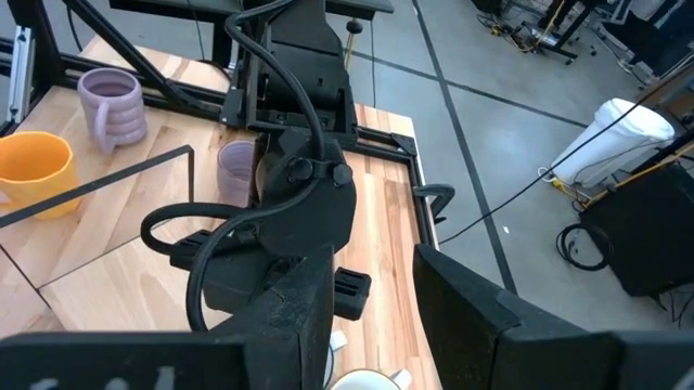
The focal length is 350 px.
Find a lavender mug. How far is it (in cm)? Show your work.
Location: (110, 90)
Opposite edges: (103, 69), (124, 144)
Size in the image = sqrt((124 - 103)^2 + (144 - 69)^2) = 78 px
Actual size ≈ 12.3 cm
Distance = focal length * actual size / size in the image = 350 * 12.3 / 78 = 55.2 cm
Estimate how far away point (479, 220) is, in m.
2.107
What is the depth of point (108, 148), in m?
0.586
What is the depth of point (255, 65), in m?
0.258
